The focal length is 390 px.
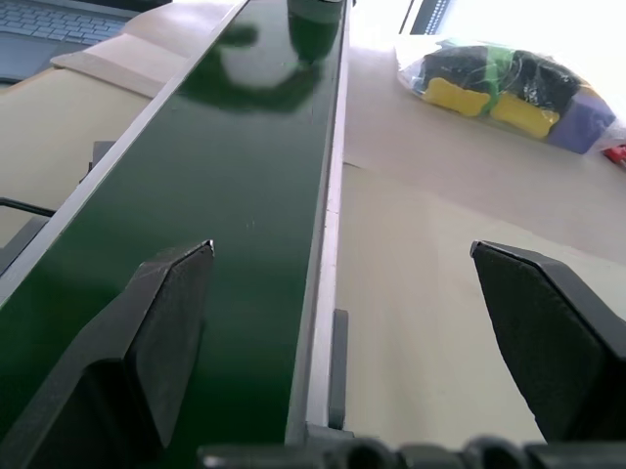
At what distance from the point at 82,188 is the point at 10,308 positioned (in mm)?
46

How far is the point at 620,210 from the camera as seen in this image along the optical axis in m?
0.372

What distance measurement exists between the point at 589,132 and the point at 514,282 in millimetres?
444

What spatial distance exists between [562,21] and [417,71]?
1.494ft

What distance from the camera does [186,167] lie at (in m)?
0.147

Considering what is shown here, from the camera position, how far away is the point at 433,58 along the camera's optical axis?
42.4 centimetres

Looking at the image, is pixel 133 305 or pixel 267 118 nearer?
pixel 133 305

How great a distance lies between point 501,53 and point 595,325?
0.431 m

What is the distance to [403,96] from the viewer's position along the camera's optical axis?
0.441 meters

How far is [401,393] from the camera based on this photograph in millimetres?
186

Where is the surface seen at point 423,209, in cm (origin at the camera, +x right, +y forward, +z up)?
(8.4, 29.5, 2.0)

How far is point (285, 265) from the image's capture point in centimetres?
13.2

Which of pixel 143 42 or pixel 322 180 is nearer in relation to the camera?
pixel 322 180

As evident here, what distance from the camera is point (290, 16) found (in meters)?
0.300

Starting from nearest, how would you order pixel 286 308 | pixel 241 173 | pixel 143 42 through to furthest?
pixel 286 308 < pixel 241 173 < pixel 143 42

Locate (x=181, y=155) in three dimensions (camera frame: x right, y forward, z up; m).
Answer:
(-0.052, 0.151, 0.032)

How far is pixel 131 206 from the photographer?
129 mm

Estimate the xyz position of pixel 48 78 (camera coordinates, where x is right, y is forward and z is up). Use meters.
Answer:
(-0.208, 0.300, 0.124)

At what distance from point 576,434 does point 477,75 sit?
0.430 metres

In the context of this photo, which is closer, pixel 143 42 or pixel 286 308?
pixel 286 308

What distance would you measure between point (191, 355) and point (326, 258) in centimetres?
6.5

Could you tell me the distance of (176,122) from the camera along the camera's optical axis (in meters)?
0.166

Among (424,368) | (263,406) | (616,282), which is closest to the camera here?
(263,406)
